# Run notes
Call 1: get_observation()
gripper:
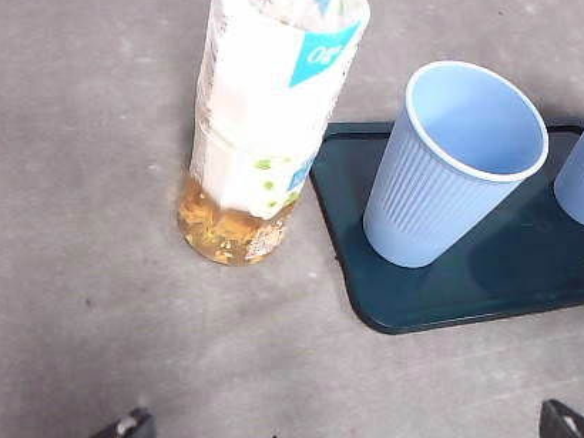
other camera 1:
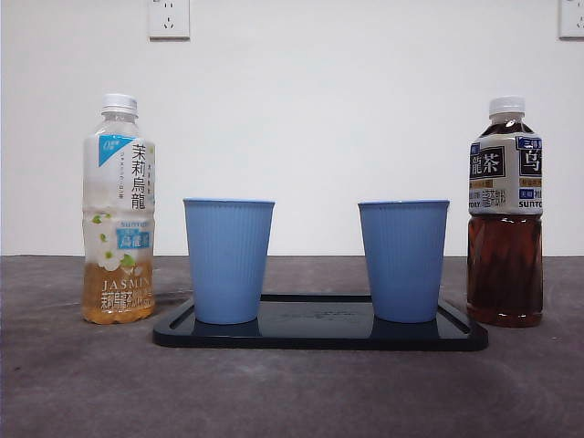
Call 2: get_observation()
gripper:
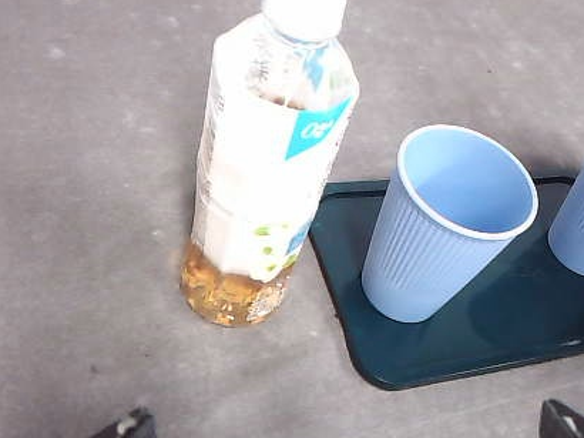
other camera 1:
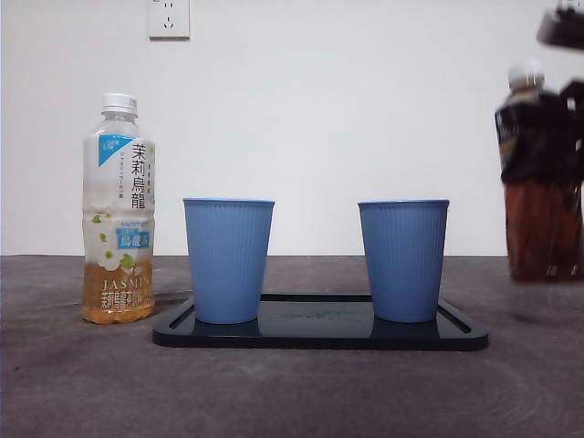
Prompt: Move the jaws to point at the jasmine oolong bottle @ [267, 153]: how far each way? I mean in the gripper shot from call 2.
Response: About 3.5 centimetres to the left and 2.2 centimetres up.

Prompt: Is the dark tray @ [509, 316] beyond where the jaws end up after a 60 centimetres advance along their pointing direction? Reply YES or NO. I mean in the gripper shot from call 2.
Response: NO

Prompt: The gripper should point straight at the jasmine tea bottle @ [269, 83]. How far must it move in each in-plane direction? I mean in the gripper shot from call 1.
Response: Roughly 3.3 centimetres to the left and 5.0 centimetres up.

